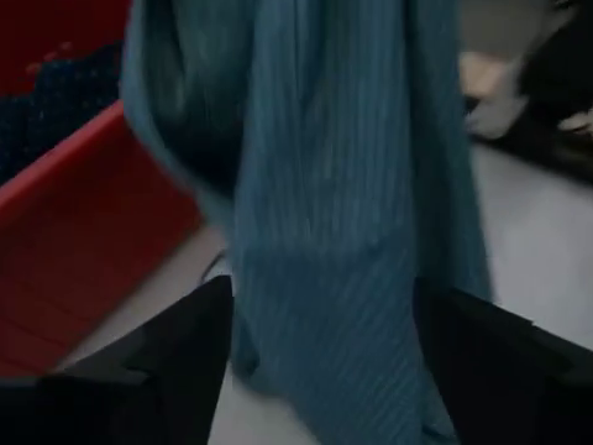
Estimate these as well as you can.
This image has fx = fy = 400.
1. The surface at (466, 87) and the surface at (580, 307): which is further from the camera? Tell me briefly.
The surface at (466, 87), I'd say.
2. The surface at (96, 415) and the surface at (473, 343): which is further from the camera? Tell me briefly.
The surface at (473, 343), I'd say.
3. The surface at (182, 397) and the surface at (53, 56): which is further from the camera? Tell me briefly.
The surface at (53, 56), I'd say.
